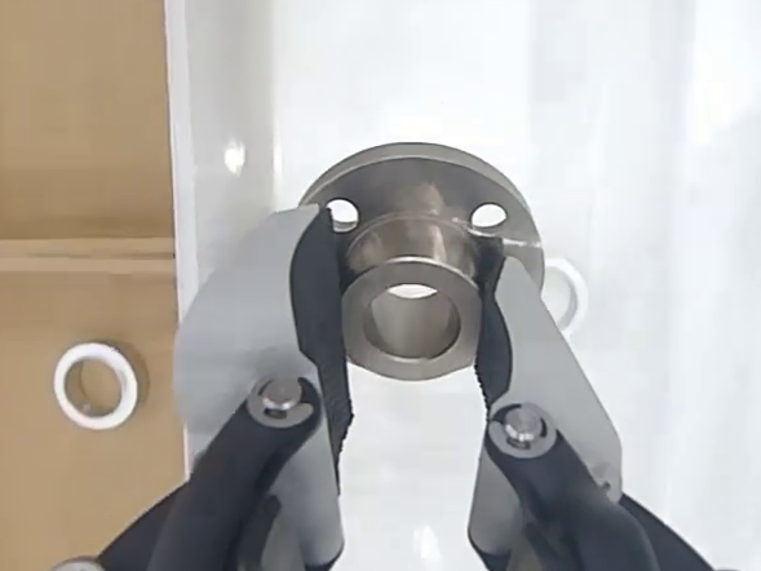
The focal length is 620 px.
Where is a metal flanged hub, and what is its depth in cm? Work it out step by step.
Pixel: (417, 213)
Edge pixels: (398, 145), (464, 366)
Span in the image = √((464 - 398)² + (366 - 145)²) = 231 px
True span ≈ 4.6 cm
Distance from the camera = focal length × true span / span in the image = 620 × 4.6 / 231 = 12.3 cm
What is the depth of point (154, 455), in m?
0.359
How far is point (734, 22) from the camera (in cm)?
30.5
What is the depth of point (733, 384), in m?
0.329
